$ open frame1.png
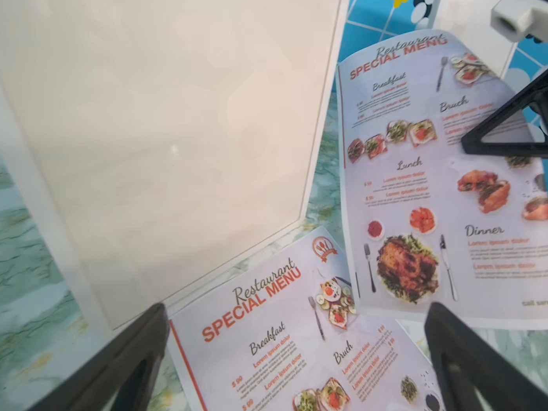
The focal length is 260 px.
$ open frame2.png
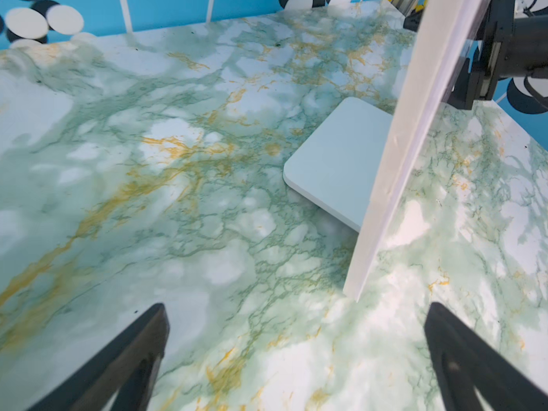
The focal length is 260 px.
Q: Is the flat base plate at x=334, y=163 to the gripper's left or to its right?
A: To line up with the flat base plate at x=334, y=163, the gripper must shift right.
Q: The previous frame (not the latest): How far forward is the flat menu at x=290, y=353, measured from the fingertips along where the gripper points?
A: For the fingertips to be even with the flat menu at x=290, y=353, the arm must advance 86 mm.
